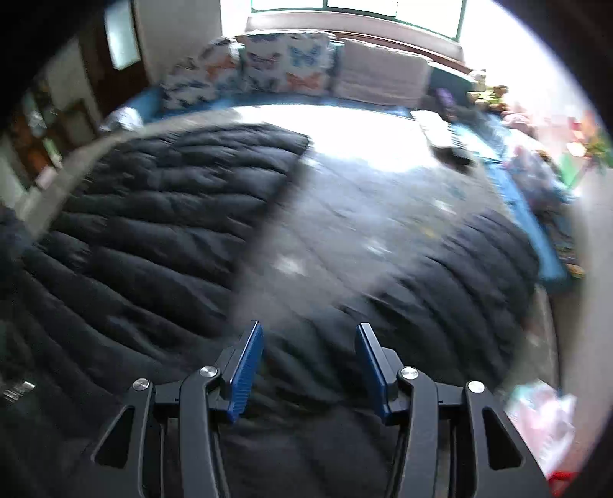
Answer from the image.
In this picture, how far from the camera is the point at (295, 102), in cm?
132.6
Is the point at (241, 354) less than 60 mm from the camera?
No
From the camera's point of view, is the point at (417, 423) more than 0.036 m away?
Yes
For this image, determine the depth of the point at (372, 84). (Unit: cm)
130.1
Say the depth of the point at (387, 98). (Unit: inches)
54.0
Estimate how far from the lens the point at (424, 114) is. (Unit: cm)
38.5
